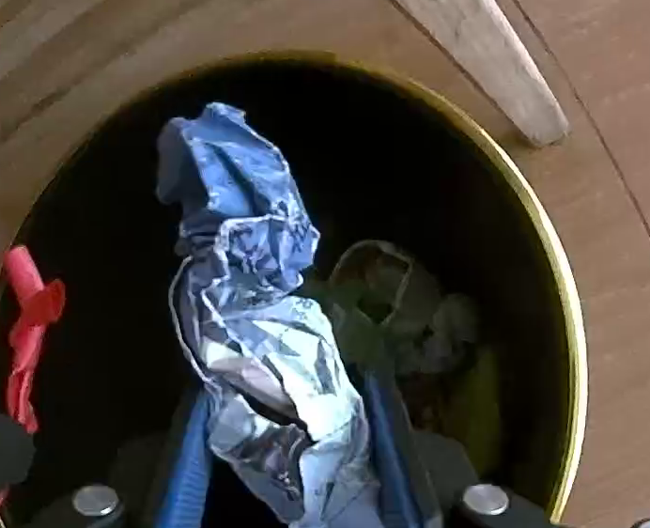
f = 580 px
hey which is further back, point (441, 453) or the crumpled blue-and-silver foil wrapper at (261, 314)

It's the crumpled blue-and-silver foil wrapper at (261, 314).

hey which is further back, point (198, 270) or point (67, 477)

It's point (67, 477).

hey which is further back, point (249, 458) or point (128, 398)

It's point (128, 398).

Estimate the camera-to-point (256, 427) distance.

4.1 in or so.

